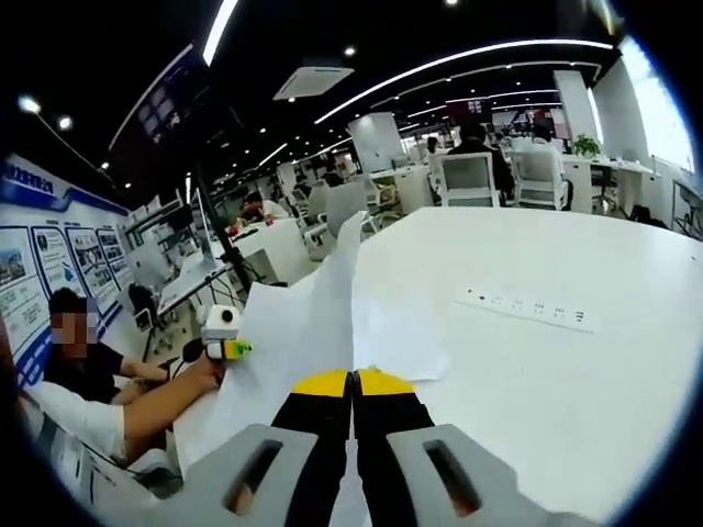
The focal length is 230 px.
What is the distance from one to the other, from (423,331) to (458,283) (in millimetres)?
109

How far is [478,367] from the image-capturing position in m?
0.191

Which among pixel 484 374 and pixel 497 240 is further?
pixel 497 240

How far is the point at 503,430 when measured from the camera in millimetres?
121

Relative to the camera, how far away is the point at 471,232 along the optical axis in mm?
471

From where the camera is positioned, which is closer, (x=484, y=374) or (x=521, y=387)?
(x=521, y=387)

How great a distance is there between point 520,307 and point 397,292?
0.632 feet

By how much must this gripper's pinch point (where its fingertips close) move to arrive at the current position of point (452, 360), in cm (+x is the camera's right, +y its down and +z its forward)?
(9.4, 4.4, 8.6)

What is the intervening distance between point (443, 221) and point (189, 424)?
0.700m

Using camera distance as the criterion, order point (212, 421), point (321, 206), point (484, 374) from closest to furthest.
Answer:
point (484, 374) → point (212, 421) → point (321, 206)

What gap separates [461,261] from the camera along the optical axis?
0.378 metres

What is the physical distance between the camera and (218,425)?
8.02 inches

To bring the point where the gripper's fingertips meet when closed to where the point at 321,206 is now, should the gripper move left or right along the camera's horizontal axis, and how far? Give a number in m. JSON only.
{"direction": "left", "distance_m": 0.323}

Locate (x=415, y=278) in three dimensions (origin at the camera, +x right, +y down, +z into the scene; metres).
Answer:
(0.109, 0.020, 0.385)

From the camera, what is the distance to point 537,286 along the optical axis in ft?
0.812

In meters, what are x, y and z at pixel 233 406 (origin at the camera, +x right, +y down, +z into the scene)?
(-0.154, 0.182, 0.232)

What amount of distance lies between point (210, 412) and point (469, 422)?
313 millimetres

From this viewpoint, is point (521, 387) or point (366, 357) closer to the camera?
point (521, 387)

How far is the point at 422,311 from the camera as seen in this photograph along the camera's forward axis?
11.90 inches

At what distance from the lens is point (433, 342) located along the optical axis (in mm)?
247

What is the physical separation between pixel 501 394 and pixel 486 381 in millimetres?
23

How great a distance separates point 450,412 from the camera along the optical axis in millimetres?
161

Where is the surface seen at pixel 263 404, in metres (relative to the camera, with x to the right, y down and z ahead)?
(-0.107, 0.167, 0.229)

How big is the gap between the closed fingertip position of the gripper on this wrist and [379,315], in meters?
0.202

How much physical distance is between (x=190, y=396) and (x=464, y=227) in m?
0.645

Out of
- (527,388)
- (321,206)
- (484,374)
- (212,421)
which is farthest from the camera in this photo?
(321,206)

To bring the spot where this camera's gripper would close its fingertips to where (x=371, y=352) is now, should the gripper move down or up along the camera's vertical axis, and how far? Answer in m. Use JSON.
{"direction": "down", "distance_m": 0.049}
